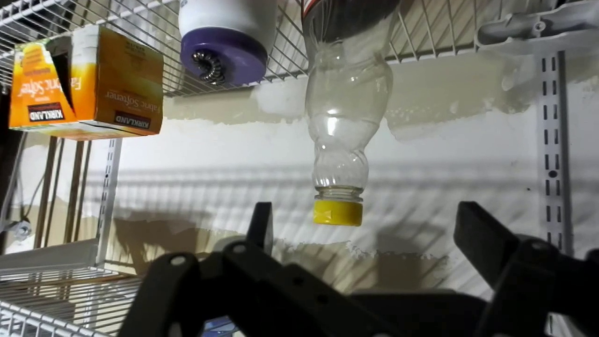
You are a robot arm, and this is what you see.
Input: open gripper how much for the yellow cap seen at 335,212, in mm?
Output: 16
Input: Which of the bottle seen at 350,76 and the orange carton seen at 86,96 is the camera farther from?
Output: orange carton
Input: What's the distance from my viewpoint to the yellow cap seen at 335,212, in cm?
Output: 23.4
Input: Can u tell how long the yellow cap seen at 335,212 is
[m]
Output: 0.035
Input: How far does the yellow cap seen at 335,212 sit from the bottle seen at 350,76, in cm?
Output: 10.4
